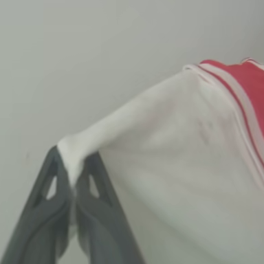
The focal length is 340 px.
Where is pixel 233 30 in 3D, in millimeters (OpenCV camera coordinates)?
(142, -145, 498)

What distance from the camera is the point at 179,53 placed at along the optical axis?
1.554ft

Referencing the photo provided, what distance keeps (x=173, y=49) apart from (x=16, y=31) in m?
0.211

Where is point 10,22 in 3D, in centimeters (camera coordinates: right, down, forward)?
(-13.9, -12.6, 36.8)

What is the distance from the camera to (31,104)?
0.411 m

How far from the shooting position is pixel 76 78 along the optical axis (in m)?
0.425

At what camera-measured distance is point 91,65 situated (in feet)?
1.400

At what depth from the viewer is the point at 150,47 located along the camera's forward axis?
1.486 feet

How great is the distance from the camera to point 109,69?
438mm

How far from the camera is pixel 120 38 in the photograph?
0.431m

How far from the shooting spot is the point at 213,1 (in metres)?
0.469

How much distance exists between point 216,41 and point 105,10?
173mm

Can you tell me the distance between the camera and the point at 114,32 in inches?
16.74

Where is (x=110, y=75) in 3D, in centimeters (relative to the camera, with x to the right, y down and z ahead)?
(-2.9, -7.5, 44.2)

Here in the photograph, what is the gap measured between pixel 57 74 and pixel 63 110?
0.156ft
